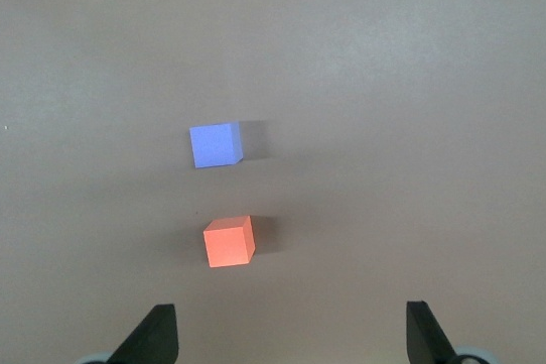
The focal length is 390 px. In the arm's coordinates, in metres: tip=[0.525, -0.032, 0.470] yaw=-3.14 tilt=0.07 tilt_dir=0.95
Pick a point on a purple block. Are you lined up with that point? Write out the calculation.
Purple block: pixel (216, 144)
Where the gripper would land: (320, 153)
Offset right in the image ≈ -0.149 m
Offset up in the image ≈ 0.023 m
Image right, in the arm's axes = (cos(yaw), sin(yaw)) = (cos(-3.14), sin(-3.14)) = (-1.000, -0.002)
Image up, in the arm's axes = (-sin(yaw), cos(yaw)) = (0.002, -1.000)
Move = offset right × image right + offset up × image up = -0.149 × (-1.000, -0.002) + 0.023 × (0.002, -1.000) = (0.149, -0.023) m
Goal = tip + move = (0.525, -0.032) + (0.149, -0.023) = (0.674, -0.055) m
Distance to move = √(0.149² + (-0.023)²) = 0.151 m
Lined up (within 0.02 m)? 0.151 ≥ 0.02, so no
